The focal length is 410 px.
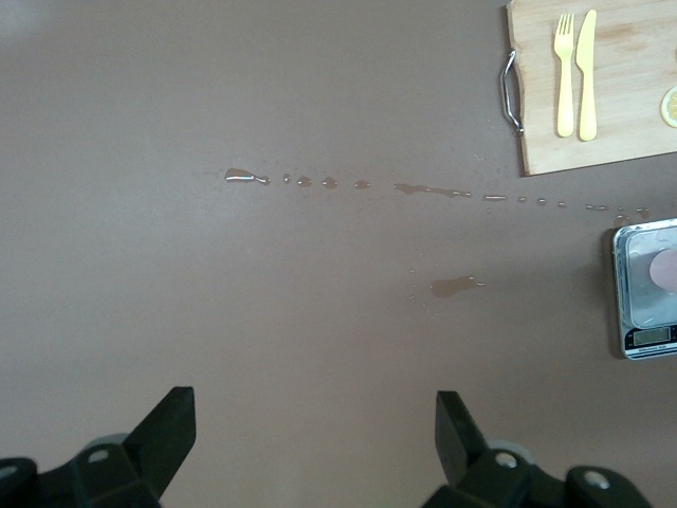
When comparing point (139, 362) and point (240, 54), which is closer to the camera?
point (240, 54)

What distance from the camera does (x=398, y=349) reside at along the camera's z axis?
626mm

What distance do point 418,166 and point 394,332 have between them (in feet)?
0.82

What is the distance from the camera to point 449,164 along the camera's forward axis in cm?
59.1

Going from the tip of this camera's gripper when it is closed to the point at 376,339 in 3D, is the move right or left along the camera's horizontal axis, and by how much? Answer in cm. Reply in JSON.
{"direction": "right", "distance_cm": 6.2}

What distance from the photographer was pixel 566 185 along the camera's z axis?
1.957 ft

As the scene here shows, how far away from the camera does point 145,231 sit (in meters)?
0.60

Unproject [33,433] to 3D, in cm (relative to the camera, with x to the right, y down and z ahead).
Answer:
(-47.9, 27.1, 63.1)

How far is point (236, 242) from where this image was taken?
601 mm

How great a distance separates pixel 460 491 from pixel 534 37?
0.63 m

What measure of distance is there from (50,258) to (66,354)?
0.15m

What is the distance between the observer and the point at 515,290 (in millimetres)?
616

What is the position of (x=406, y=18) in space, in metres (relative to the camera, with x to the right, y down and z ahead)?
(0.090, -0.333, 0.564)

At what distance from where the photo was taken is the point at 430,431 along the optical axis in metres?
0.64

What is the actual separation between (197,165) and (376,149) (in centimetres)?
25.7

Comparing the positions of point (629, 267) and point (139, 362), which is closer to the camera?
point (629, 267)

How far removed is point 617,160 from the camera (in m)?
0.58

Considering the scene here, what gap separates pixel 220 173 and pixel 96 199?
18.5 cm

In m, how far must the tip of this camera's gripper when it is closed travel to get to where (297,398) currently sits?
0.50

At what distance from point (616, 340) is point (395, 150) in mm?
447

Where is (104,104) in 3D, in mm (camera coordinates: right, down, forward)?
(-335, -218, 573)

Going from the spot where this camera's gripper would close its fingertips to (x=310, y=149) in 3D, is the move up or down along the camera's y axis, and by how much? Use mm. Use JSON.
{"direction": "up", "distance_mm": 218}

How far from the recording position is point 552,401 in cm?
63.8

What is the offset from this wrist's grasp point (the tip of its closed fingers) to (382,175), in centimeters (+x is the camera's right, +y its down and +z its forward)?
(6.9, -18.2, 42.7)
